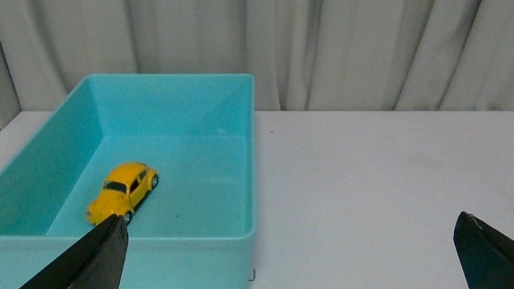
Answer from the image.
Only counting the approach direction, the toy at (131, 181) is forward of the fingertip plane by 28.6 cm.
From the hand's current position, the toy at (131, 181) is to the left.
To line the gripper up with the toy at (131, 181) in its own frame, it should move 13.7 cm left and 20.3 cm down.
